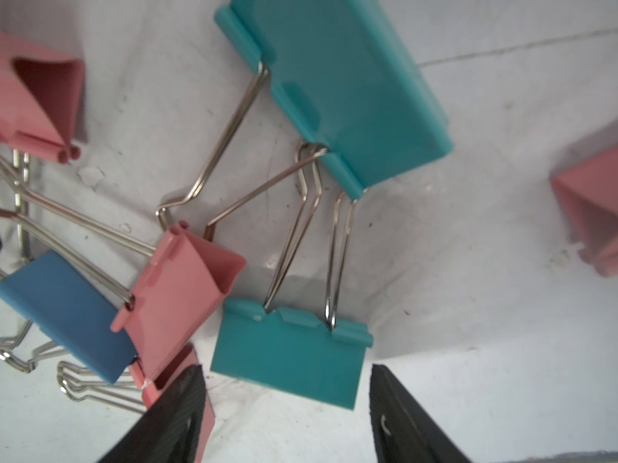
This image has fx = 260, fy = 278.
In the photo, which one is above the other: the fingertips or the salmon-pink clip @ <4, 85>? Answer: the salmon-pink clip @ <4, 85>
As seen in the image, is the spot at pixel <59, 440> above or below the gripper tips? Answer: below
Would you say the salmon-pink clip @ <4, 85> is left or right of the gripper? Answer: left
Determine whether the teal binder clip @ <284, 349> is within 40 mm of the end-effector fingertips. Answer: yes
